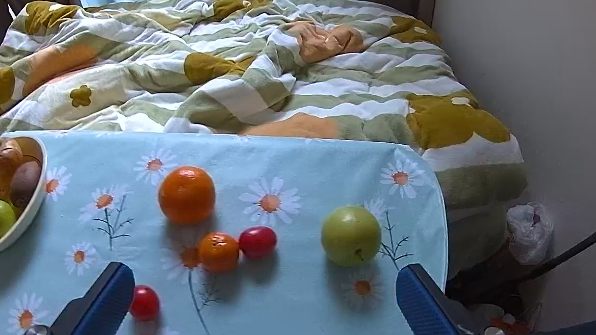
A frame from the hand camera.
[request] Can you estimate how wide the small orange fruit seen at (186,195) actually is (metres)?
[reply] Just about 0.055 m.
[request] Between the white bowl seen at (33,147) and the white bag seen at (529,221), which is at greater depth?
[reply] The white bag is the more distant one.
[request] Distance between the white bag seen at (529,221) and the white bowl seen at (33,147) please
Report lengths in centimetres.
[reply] 101.5 cm or so.
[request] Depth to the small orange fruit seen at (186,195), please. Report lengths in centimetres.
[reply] Roughly 28.3 cm from the viewpoint.
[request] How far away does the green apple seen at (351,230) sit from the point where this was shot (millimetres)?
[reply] Depth: 250 mm.
